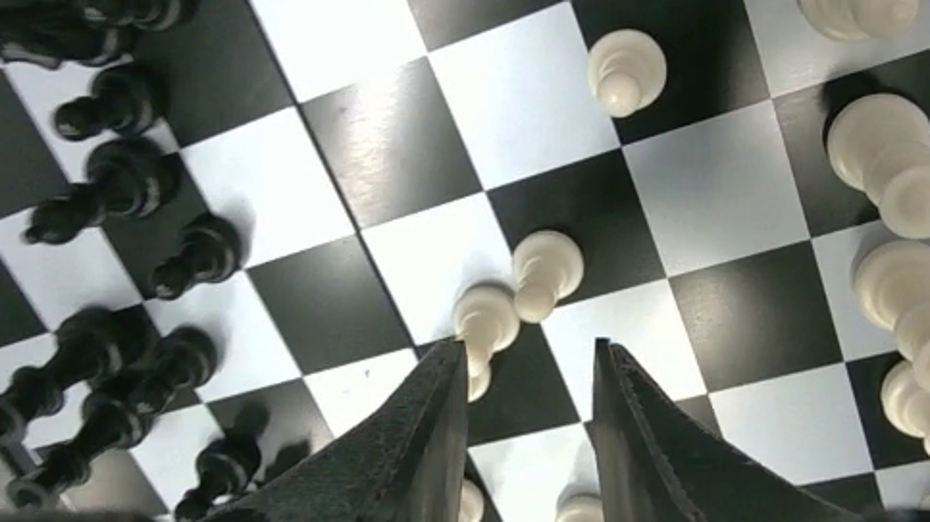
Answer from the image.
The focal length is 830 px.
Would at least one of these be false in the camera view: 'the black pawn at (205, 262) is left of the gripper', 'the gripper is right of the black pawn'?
no
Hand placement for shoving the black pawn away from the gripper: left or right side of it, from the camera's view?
right
